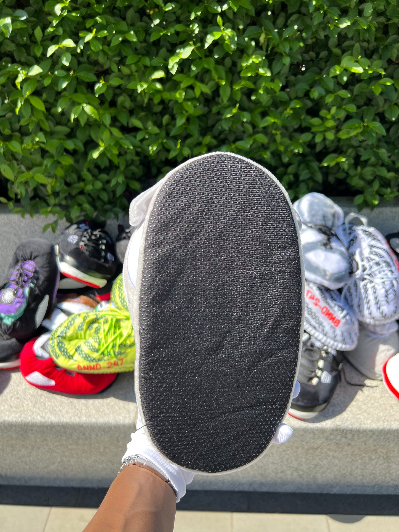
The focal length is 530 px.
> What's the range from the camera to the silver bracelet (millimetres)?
619 millimetres, roughly.
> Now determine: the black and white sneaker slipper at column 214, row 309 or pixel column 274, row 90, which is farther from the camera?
My answer is pixel column 274, row 90.
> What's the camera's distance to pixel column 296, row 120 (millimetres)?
It's roughly 913 millimetres from the lens.
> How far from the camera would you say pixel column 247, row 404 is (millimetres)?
I'd estimate 560 millimetres.
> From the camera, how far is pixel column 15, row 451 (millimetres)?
It's roughly 874 millimetres from the lens.
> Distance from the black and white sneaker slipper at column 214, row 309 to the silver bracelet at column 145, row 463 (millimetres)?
approx 213 millimetres
